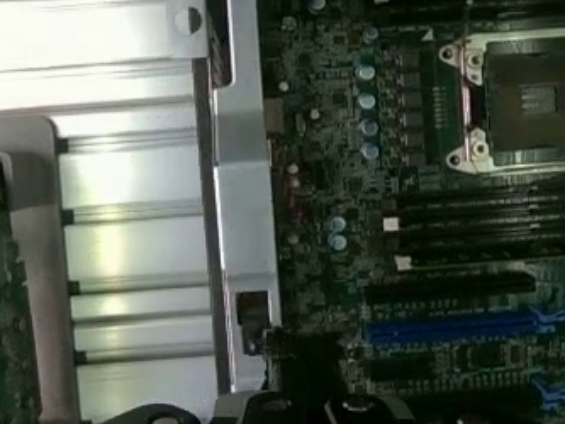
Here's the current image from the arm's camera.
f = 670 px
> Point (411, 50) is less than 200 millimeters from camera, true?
No
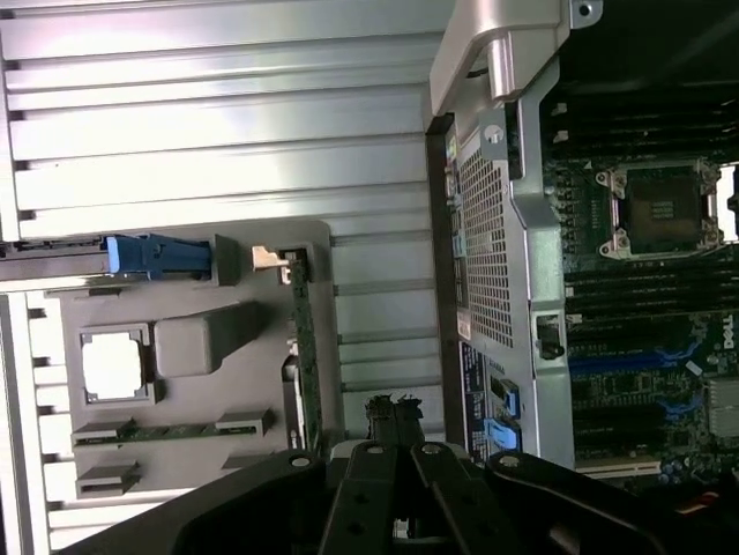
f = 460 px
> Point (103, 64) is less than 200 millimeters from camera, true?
No
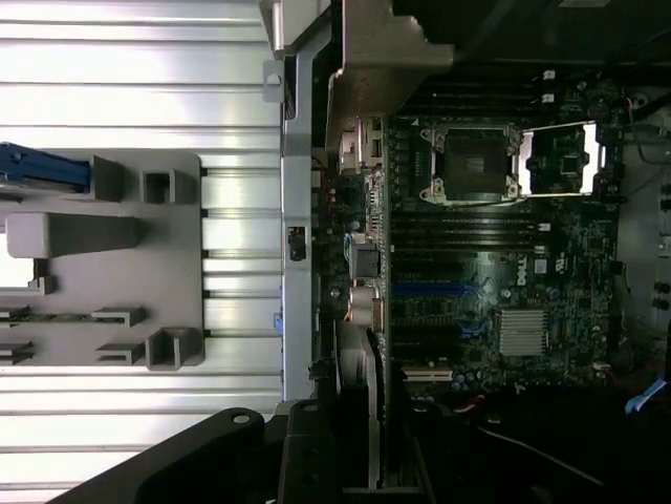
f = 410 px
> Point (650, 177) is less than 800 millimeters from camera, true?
Yes
